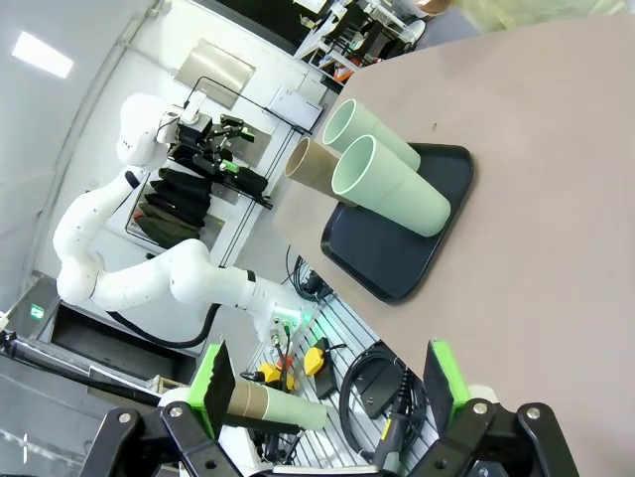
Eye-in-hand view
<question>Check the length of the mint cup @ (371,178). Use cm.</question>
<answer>It comes to about 17.0 centimetres.</answer>
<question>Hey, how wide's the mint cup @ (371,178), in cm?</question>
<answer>I'd estimate 7.1 centimetres.</answer>
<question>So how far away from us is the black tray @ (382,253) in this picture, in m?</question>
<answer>It's about 0.596 metres away.</answer>
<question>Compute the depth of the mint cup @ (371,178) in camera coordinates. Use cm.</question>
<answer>I'd estimate 41.9 centimetres.</answer>
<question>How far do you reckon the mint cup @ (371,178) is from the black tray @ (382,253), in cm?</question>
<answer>Around 20.4 centimetres, point to point.</answer>
